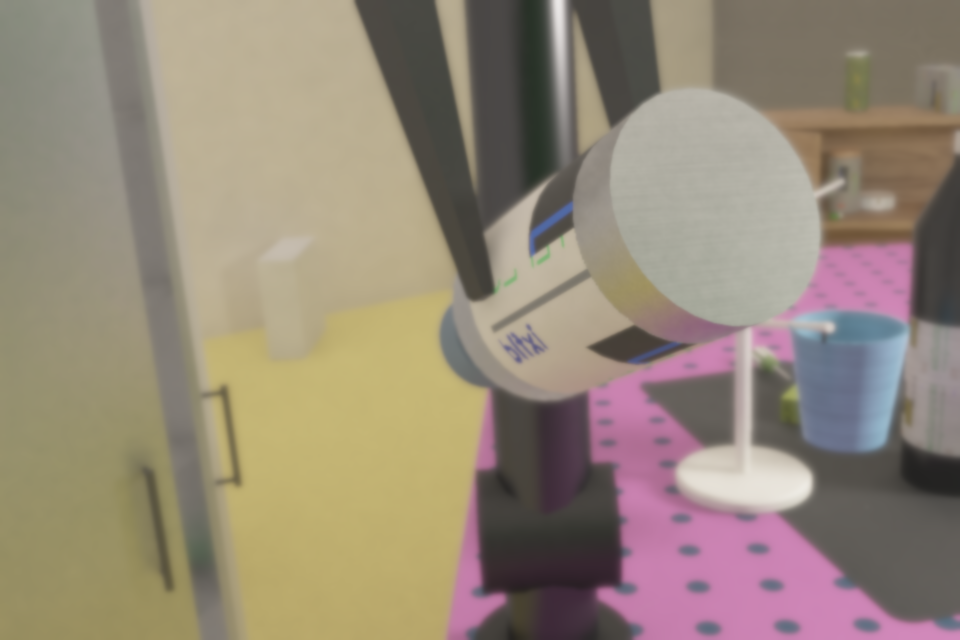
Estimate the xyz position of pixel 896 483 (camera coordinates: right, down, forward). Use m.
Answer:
(0.377, 0.148, 0.946)

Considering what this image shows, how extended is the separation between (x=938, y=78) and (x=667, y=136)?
7.782 ft

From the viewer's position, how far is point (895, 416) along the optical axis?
3.572 ft

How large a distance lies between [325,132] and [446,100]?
419.6cm

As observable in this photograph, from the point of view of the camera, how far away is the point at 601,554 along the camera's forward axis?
640mm

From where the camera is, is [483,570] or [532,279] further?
[483,570]

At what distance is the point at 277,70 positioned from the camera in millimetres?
4181

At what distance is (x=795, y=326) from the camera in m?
0.813

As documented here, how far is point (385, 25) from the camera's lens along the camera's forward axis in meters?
0.251

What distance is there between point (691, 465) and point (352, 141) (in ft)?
11.840

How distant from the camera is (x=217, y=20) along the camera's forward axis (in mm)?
4027

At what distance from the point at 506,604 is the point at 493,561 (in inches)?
2.35

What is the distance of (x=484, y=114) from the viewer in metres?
0.588

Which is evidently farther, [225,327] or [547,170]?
[225,327]

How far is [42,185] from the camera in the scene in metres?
1.066

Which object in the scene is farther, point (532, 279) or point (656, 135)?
point (532, 279)

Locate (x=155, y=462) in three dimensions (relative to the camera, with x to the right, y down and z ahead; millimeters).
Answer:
(-369, 162, 1188)
